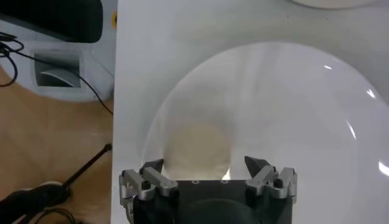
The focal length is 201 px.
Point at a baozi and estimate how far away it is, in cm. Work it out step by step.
Position in the image: (197, 149)
Edges: (166, 150), (230, 150)
Apparent size = 230 - 166 = 64 px
Actual size ≈ 7.9 cm
Depth = focal length * actual size / apparent size = 201 * 7.9 / 64 = 24.8 cm
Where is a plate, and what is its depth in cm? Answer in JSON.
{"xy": [292, 122], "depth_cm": 24.9}
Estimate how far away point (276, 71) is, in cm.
23.8
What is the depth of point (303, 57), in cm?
23.1
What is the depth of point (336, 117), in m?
0.248
